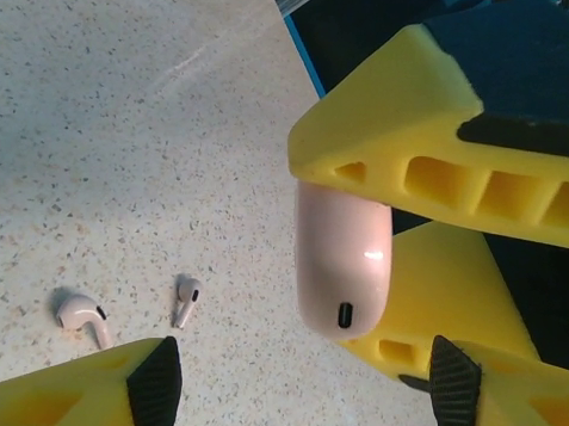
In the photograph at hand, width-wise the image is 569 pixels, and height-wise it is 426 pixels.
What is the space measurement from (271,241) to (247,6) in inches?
13.92

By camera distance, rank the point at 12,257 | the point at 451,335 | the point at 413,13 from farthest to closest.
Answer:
the point at 413,13
the point at 12,257
the point at 451,335

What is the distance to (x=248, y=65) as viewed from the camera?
51.8cm

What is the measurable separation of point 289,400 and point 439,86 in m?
0.299

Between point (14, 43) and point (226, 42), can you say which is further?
point (226, 42)

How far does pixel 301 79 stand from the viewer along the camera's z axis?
2.138ft

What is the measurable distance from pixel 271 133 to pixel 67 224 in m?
0.285

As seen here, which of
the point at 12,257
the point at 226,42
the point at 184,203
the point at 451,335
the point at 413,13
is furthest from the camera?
the point at 413,13

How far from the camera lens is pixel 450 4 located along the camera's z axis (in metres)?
0.659

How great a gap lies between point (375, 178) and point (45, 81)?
24.6cm

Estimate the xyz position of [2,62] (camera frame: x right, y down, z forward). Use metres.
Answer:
(-0.149, -0.080, 0.245)

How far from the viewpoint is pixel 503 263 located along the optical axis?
0.137 metres

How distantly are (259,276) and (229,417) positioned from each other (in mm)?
113

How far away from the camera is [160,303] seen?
0.883ft

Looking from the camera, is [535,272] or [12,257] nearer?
[535,272]

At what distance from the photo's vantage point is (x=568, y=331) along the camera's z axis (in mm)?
121

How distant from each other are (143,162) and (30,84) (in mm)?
79

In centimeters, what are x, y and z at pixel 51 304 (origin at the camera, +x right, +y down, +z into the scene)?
(-10.6, 4.2, 21.5)

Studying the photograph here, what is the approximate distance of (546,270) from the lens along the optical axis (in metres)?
0.134

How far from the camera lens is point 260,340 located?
1.088ft

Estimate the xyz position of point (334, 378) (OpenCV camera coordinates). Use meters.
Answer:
(0.042, 0.139, 0.393)

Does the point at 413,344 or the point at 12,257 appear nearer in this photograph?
the point at 413,344

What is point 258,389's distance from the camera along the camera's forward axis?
30.9cm
